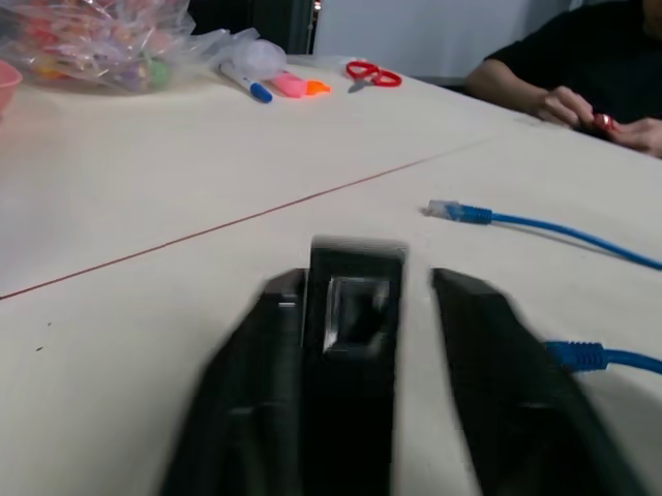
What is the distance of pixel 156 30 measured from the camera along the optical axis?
34.3 centimetres

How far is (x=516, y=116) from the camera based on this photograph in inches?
24.87

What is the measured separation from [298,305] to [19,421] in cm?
8.6

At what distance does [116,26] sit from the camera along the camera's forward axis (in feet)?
1.036

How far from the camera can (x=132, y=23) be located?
1.060 ft

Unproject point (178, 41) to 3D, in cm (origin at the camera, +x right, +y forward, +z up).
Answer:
(-14.1, 37.1, 19.3)

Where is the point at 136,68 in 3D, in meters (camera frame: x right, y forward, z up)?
(-0.165, 0.340, 0.155)

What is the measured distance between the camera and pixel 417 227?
0.246 m

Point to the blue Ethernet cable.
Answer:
(539, 225)

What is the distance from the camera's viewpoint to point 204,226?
204mm

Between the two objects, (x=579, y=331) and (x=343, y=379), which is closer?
(x=343, y=379)

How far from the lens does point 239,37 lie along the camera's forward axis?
43.9 cm

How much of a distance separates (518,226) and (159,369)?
0.236 meters

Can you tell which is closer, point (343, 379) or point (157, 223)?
point (343, 379)

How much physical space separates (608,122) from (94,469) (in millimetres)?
764

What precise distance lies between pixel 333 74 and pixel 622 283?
1.589 ft

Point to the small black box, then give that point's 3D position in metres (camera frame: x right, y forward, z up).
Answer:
(352, 310), at (0.004, 0.086, -0.012)

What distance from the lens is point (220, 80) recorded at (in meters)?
0.454

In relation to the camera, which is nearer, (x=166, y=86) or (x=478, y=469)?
(x=478, y=469)
